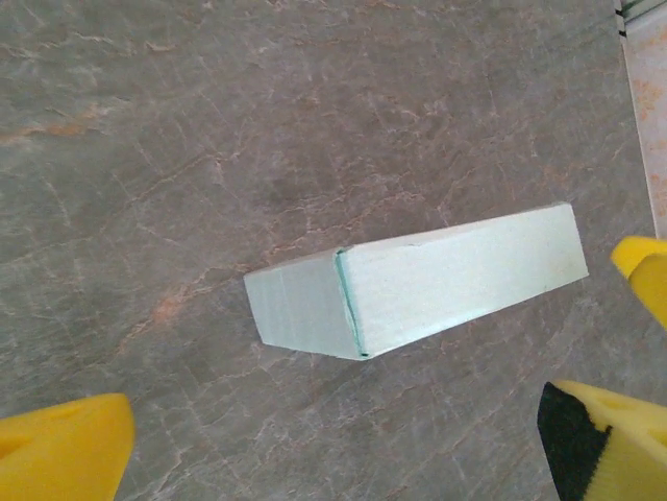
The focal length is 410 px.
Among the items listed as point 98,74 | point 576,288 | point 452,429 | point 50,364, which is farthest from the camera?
point 576,288

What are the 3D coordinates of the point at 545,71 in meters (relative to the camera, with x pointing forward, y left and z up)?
(0.414, -0.221, 0.183)

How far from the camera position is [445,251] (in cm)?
16.6

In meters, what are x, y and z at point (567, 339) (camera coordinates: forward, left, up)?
(0.378, -0.222, -0.082)

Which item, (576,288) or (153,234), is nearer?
(153,234)

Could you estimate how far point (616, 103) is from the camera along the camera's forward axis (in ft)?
1.587

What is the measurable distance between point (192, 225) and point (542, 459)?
1.105 ft

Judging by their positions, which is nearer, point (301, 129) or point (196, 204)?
point (196, 204)

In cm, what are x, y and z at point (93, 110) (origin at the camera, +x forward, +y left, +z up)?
(20.3, 11.7, 7.0)

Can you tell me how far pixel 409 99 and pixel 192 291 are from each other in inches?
8.44

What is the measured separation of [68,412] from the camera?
0.078 m

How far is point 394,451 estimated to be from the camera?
10.55 inches

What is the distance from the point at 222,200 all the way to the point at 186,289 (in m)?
0.053

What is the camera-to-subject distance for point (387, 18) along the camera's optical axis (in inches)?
12.26

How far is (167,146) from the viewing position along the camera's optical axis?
8.62 inches

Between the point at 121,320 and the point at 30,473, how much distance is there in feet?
0.472

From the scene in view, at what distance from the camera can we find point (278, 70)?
0.259 meters

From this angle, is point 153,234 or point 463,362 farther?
point 463,362

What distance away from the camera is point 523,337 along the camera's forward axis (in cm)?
34.6

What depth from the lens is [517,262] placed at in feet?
0.614

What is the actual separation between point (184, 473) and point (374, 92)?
266 millimetres

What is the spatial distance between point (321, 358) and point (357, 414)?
1.77 inches

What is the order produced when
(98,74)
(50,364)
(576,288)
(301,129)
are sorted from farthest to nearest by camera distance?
(576,288) > (301,129) > (98,74) > (50,364)
